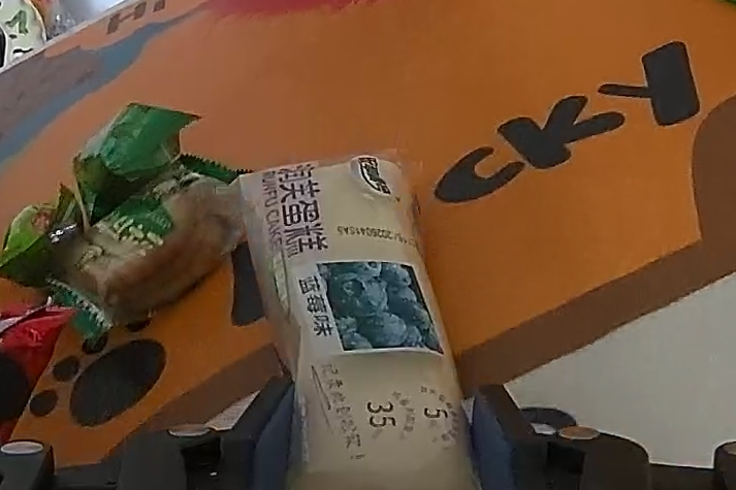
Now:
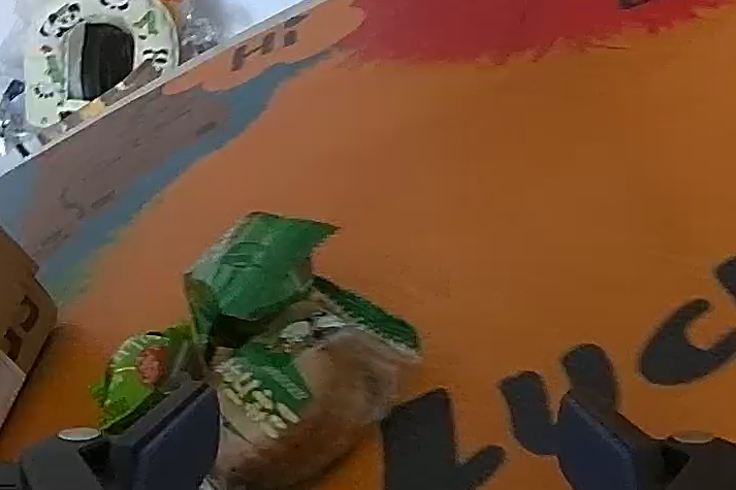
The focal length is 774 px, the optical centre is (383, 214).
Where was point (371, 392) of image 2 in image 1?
[223, 230]
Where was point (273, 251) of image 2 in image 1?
[149, 128]
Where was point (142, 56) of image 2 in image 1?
[12, 55]
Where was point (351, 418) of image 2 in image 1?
[207, 246]
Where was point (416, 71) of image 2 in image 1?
[268, 20]
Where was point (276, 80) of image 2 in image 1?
[146, 37]
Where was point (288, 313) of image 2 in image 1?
[160, 177]
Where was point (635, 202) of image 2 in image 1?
[438, 91]
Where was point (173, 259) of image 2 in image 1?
[57, 173]
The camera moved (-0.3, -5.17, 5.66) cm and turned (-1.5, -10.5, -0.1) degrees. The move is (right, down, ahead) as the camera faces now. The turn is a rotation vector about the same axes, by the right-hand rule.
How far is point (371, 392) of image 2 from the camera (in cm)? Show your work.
In image 1: (223, 230)
Lens distortion: small
With the camera's turn undone = (223, 230) rotated by (1.5, 10.5, 0.1) degrees = (367, 209)
Shift in y = 209 − 392 = -183 px
Pixels from centre = 209 − 214 = -5 px
Depth = (focal length × move down − pixels from centre × move ahead) / shift = (774 × (-5.17) − (-5) × 5.66) / (-183) = (-4001.58 − (-28.3)) / (-183) = -3973.28 / (-183) = 21.7 cm
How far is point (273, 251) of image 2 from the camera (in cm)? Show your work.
In image 1: (149, 128)
Lens distortion: too large to triangulate
Depth by eye ≈ 24.0 cm
